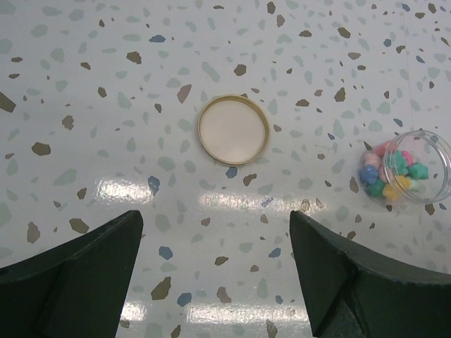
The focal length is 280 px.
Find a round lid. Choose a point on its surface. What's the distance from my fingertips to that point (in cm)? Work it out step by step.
Where the fingertips would meet: at (214, 216), depth ≈ 14.8 cm
Round lid: at (234, 126), depth ≈ 33.1 cm
Ahead = object depth − fingertip depth = 33.1 − 14.8 = 18.3 cm
Right of the fingertips ≈ 1.3 cm
Down from the fingertips ≈ -7.8 cm
Distance = √(ahead² + right² + down²) = √(18.3² + 1.3² + (-7.8)²) = 19.9 cm
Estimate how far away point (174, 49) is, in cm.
34.1
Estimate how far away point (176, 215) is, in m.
0.299
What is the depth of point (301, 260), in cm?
12.4
